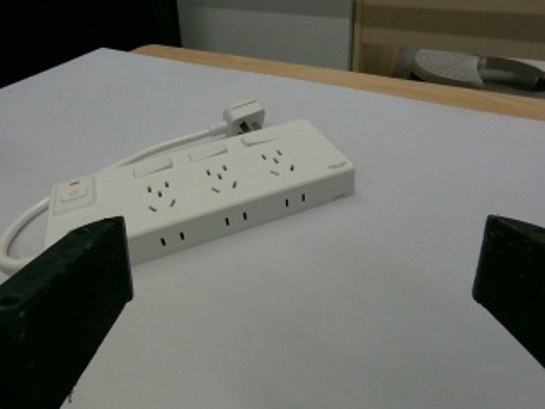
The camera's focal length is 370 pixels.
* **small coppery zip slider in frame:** no
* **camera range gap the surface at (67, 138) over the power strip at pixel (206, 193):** 13.0cm
